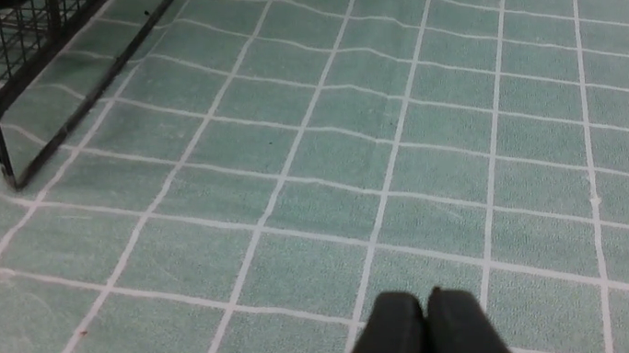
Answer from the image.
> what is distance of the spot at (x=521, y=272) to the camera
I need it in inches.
The depth is 13.4 inches.
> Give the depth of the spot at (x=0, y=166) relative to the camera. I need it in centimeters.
Roughly 37.9 centimeters from the viewpoint.
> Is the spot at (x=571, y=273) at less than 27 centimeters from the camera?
no
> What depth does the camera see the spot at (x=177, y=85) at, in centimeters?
43.3 centimeters or so.
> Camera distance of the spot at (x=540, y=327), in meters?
Roughly 0.318 meters from the viewpoint.
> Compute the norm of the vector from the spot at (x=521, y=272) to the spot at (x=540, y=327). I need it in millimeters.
I get 29 millimeters.
